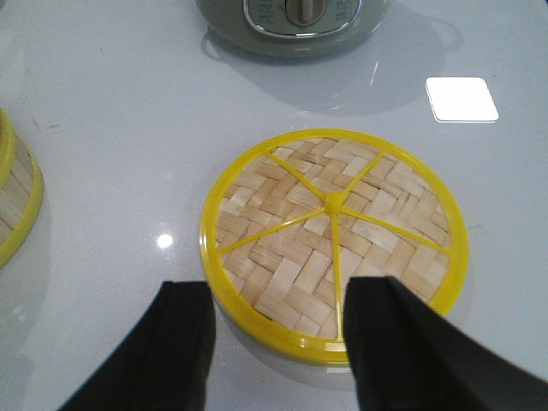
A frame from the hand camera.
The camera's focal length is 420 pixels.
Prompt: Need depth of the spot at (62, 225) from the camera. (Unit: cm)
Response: 37.3cm

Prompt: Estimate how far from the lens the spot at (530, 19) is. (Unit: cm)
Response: 55.9cm

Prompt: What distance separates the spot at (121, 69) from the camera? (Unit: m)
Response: 0.502m

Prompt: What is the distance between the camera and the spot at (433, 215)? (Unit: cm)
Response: 34.8cm

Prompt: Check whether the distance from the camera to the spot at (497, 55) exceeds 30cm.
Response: Yes

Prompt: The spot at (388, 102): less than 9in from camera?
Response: No

